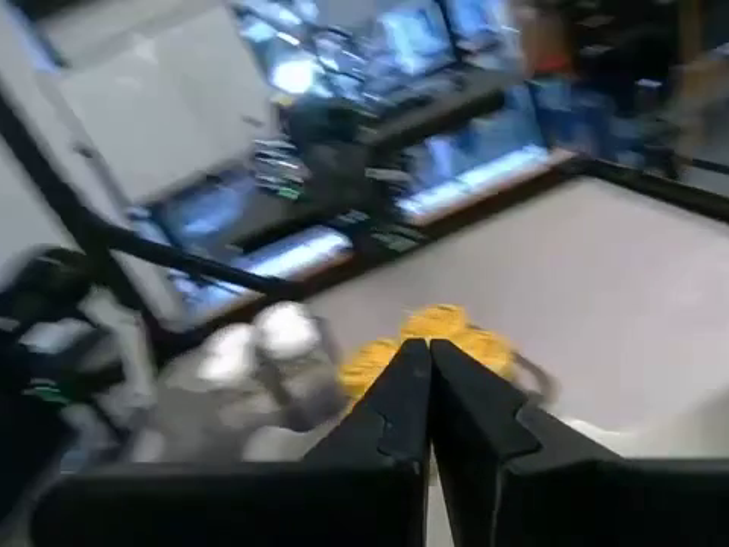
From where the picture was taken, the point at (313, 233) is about 44 inches away.
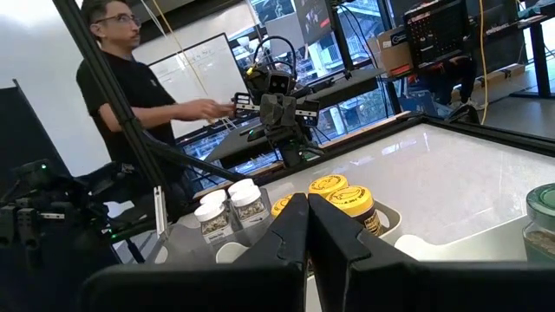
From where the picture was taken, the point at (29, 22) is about 92 inches away.
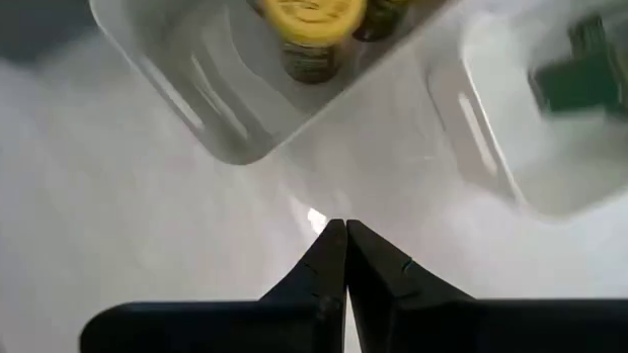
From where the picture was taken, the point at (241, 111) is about 10 inches away.
